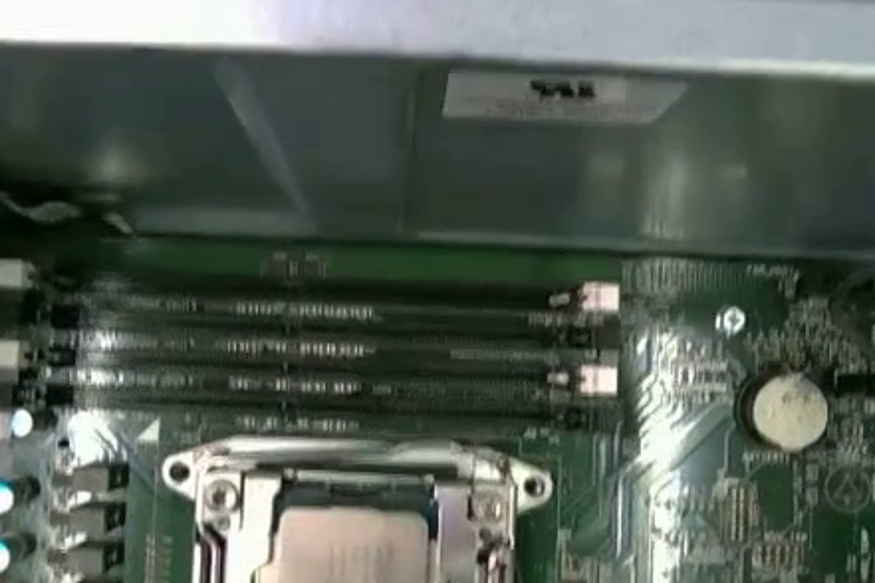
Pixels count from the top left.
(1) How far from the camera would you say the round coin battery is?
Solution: 20.5 cm
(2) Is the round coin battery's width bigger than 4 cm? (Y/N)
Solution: N
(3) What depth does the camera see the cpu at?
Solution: 20.0 cm
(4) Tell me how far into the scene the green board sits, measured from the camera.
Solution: 20.9 cm
